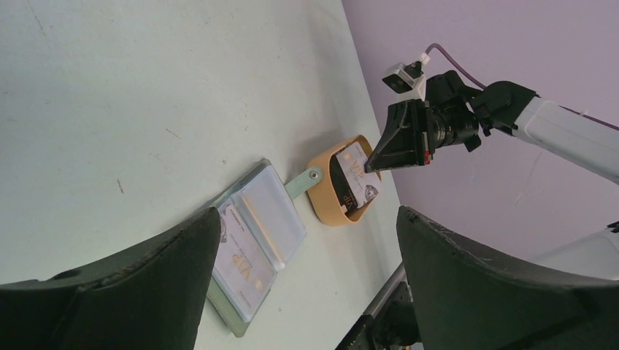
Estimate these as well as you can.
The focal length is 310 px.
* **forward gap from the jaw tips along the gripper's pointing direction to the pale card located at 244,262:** 3.8 centimeters
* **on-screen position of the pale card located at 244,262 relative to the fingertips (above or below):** below
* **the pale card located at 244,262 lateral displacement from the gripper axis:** left by 5.8 centimeters
